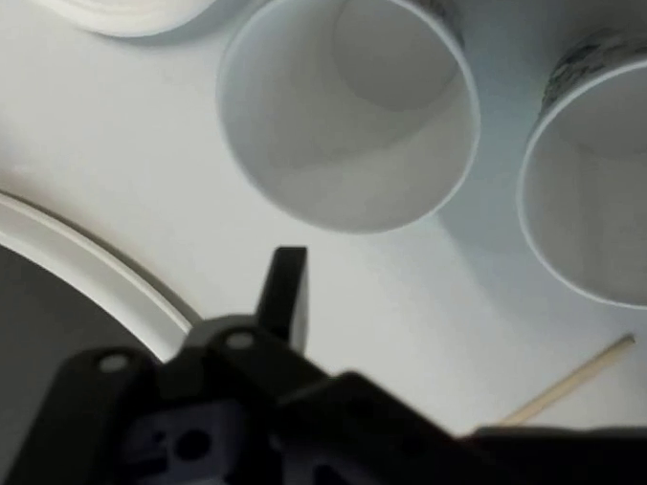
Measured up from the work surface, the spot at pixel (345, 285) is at zero millimetres.
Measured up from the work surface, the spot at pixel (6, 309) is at twenty-four millimetres.
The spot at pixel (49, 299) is twenty-five millimetres above the work surface.
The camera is three hundred twenty-nine millimetres above the work surface.
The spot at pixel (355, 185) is eighty-four millimetres above the work surface.
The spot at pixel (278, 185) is one hundred five millimetres above the work surface.
